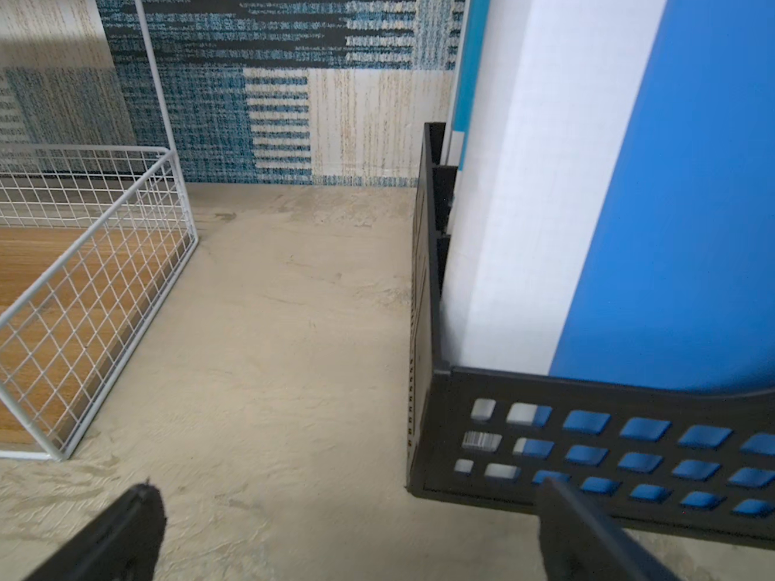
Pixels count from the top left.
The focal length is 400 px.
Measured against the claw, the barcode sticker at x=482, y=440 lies right.
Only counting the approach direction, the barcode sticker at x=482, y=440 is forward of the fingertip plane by 6 centimeters.
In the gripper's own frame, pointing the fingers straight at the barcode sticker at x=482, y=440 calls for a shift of 6 centimeters to the right and 5 centimeters down.
